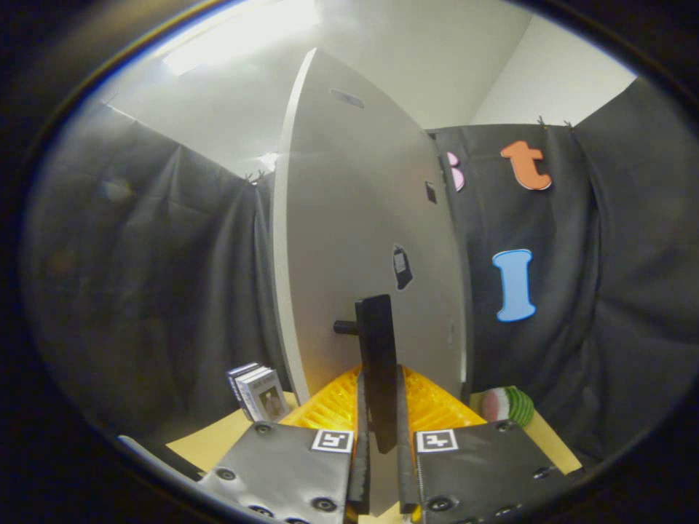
Which object, point x=444, y=402 or point x=224, y=209, has more distance to the camera?
point x=224, y=209
is point x=347, y=392 further away than 21 cm from cam
(Y/N)
N
Range to point x=498, y=220 (centimetres)?
around 77 cm
How far does the camera sit from point x=531, y=413 (centimetres)?
around 43 cm
Less than 100 cm between the lens and point x=472, y=115? (Y/N)
N
Depth estimate for point x=572, y=340, please. (Unit: centimetres)
around 61 cm
Please give distance of point x=572, y=340 from point x=498, y=220. (Unit: centimetres)
around 69 cm
